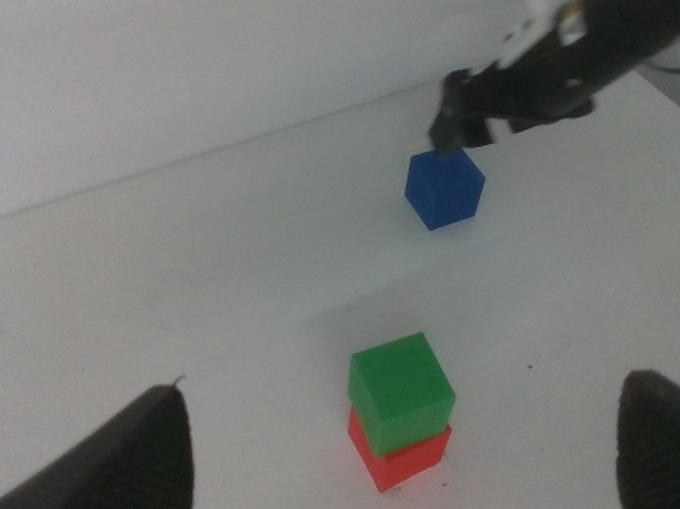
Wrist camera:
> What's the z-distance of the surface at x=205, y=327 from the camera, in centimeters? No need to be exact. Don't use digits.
fifty-eight centimetres
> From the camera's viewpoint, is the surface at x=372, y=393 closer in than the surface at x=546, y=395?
yes
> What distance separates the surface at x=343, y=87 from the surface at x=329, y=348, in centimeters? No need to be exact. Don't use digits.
thirty-two centimetres
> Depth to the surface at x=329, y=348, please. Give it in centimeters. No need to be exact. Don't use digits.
fifty-seven centimetres
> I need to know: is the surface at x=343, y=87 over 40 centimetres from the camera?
yes
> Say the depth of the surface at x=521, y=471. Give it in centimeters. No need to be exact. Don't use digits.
fifty centimetres
